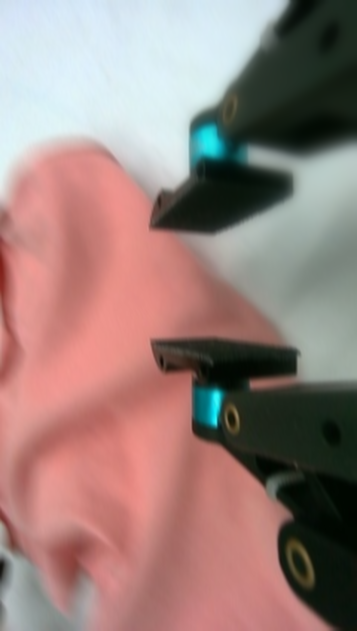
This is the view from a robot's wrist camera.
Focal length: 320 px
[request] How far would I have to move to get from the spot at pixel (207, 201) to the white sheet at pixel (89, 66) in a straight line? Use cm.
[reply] ~14.8 cm
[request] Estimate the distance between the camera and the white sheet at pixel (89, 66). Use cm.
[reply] About 17.2 cm from the camera.
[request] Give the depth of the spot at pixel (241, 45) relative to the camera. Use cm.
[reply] The camera is 12.7 cm from the spot at pixel (241, 45).
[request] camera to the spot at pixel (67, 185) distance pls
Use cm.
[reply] It's roughly 17.0 cm from the lens.
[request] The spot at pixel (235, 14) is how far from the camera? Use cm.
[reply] 12.6 cm or so.
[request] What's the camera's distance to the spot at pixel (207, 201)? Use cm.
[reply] About 8.4 cm from the camera.
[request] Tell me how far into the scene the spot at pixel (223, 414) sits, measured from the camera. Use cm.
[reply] That's 7.4 cm.
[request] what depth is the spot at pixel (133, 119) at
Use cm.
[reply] About 16.0 cm.
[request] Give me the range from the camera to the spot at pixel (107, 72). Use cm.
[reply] The depth is 16.6 cm.
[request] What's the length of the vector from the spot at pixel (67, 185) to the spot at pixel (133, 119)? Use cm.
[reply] Just about 4.7 cm.
